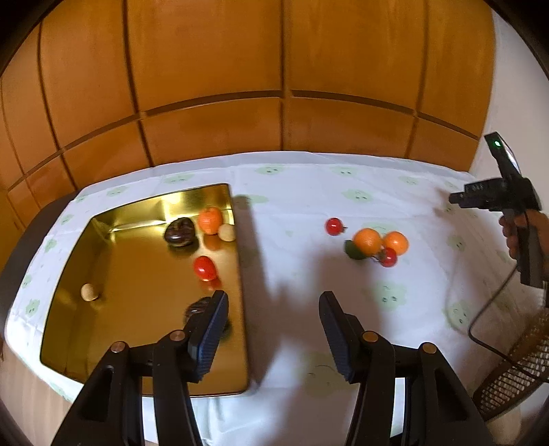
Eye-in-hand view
[request] Which is closer to the camera if you compare the gold tray located at (137, 274) and the white cloth located at (292, 192)? Tell me briefly.
[reply] The gold tray, I think.
[request] hey which is further back, pixel (453, 256) or the red tomato located at (205, 268)
Tell me briefly.
[reply] The more distant is pixel (453, 256).
[request] dist the white cloth located at (292, 192) to the gold tray located at (137, 274) in cm? Tell me briefly.
[reply] Looks like 29.3 cm.
